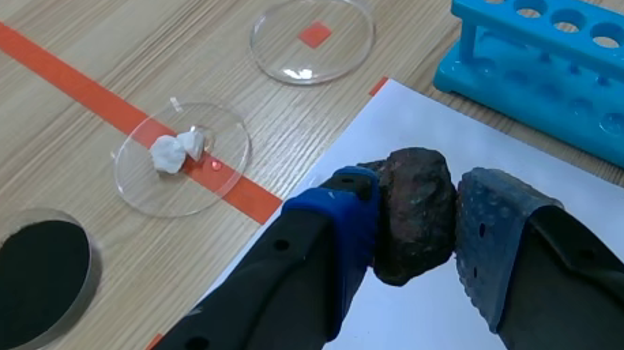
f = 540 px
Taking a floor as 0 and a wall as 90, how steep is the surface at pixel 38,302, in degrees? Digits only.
4
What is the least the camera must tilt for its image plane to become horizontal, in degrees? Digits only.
34
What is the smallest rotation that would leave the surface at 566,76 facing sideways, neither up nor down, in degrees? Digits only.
86
